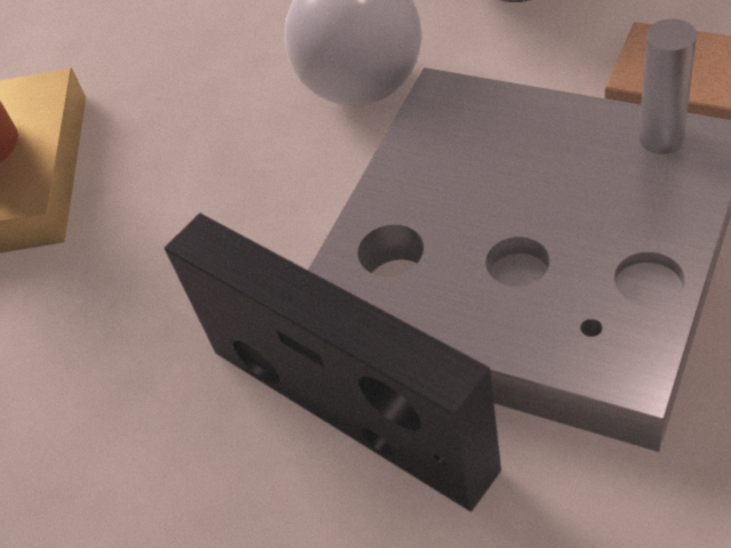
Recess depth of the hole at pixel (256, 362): 0.3 centimetres
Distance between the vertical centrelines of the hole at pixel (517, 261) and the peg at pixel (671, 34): 8.9 centimetres
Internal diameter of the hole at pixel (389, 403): 2.6 centimetres
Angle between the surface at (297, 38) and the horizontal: 62 degrees
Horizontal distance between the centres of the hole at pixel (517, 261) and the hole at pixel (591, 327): 4.3 centimetres
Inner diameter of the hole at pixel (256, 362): 2.4 centimetres
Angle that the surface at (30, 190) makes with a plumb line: 90 degrees
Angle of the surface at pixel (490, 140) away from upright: 90 degrees
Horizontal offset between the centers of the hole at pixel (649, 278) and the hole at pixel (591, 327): 3.2 centimetres
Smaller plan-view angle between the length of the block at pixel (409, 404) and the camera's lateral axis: 38 degrees
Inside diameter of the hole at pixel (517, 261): 2.5 centimetres
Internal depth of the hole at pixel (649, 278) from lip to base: 0.7 centimetres
